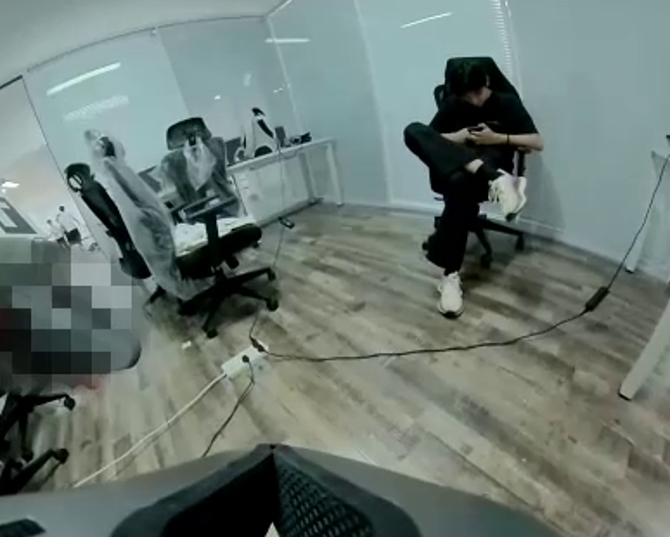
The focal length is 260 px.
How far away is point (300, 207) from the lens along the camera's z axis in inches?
133.75

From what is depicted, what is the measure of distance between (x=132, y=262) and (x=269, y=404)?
1373 mm

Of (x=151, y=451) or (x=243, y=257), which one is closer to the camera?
(x=151, y=451)

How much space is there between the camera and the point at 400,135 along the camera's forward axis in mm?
2369

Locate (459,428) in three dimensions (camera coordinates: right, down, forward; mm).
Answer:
(423, 483, 729)

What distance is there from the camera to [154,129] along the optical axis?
2.067 metres

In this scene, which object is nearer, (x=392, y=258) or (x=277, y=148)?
(x=392, y=258)

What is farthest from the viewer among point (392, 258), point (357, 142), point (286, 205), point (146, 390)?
point (286, 205)

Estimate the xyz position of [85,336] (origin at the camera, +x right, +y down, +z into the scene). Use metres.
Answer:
(-0.175, 0.041, 0.129)

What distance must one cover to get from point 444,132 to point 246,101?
6.997 feet

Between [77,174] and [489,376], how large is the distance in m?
2.307

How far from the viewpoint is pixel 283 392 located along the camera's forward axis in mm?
918

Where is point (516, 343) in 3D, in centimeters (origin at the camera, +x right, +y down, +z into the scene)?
(77.8, 27.7, 101.3)

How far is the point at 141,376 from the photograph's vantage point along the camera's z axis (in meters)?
1.041

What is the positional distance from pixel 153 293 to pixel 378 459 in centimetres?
194.1

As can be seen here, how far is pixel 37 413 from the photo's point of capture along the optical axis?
782mm

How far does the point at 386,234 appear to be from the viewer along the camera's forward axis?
85.79 inches

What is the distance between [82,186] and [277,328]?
147.7cm

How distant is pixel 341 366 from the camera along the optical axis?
1017 millimetres

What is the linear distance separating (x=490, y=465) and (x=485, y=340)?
21.19 inches

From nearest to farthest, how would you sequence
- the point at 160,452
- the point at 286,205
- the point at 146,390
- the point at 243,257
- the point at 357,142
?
the point at 160,452 → the point at 146,390 → the point at 243,257 → the point at 357,142 → the point at 286,205

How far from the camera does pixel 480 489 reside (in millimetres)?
552

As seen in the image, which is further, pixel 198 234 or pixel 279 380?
pixel 198 234
